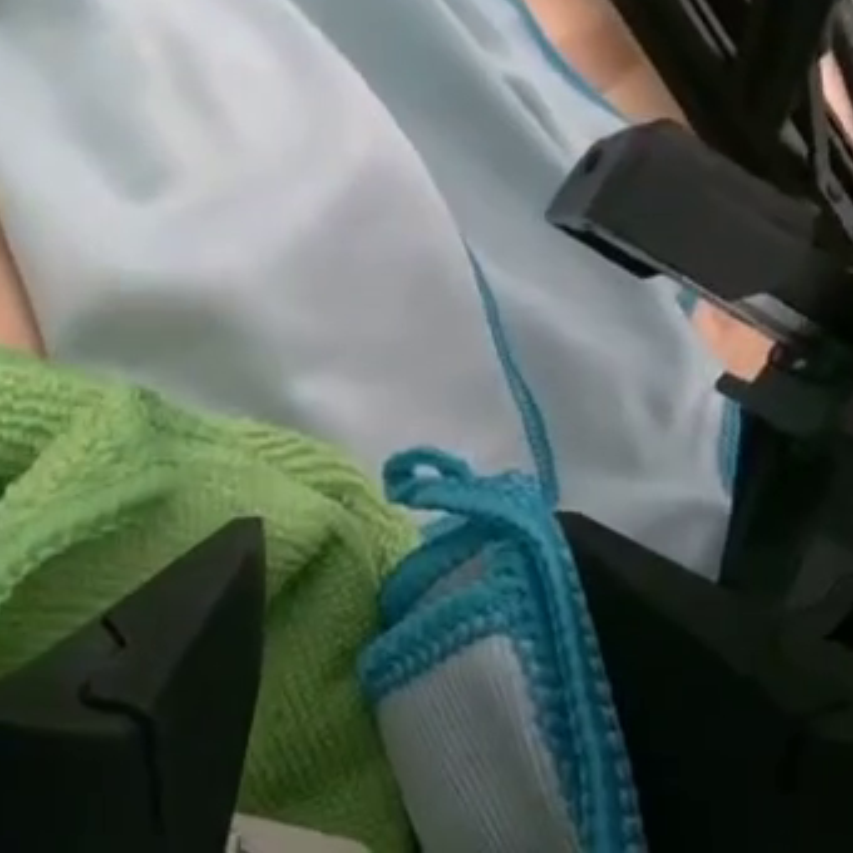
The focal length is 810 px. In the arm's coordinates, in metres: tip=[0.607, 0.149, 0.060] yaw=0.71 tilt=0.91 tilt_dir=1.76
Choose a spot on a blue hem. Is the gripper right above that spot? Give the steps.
Blue hem: pixel (550, 630)
Where the gripper would land: (362, 559)
Gap right in the picture: about 0.007 m
Gap up in the picture: about -0.013 m
Picture right, in the arm's axes = (cos(yaw), sin(yaw)) = (cos(0.71), sin(0.71)) = (0.758, 0.652)
Picture up, in the arm's axes = (-sin(yaw), cos(yaw)) = (-0.652, 0.758)
Move = gap right * picture right + gap up * picture up = 0.007 * (0.758, 0.652) + (-0.013) * (-0.652, 0.758) = (0.014, -0.005) m
Goal = tip + move = (0.607, 0.149) + (0.014, -0.005) = (0.621, 0.144) m
Length of the move = sqrt(0.014^2 + (-0.005)^2) = 0.015 m
Lined up (within 0.02 m)? 0.015 < 0.02, so yes
